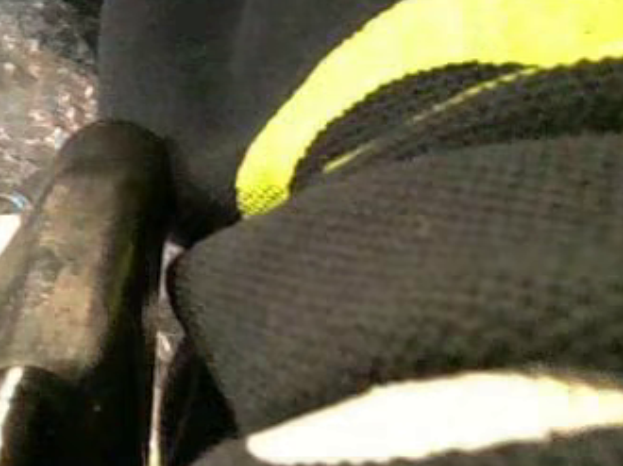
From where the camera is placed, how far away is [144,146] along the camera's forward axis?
0.261ft

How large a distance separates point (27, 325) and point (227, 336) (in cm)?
1.5

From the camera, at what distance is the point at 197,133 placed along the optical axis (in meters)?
0.092

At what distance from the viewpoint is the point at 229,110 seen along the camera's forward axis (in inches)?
3.55

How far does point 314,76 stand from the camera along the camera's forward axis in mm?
69

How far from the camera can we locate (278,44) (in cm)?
8.1

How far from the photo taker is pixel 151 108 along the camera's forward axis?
0.099m

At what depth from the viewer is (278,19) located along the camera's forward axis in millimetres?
82

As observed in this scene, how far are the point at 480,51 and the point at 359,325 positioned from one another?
2.3 cm

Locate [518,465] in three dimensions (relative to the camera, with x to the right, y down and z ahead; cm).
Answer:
(1.2, 1.4, 4.8)

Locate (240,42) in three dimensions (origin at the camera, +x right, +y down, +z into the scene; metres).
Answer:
(-0.009, -0.024, 0.094)

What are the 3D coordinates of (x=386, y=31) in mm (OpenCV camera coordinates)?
(6, -17, 64)

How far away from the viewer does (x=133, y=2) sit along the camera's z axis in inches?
4.35

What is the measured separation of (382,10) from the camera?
0.067 m

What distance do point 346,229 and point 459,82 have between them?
0.049 ft

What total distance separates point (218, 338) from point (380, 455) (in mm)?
15

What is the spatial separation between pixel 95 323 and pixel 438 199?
2.7 cm
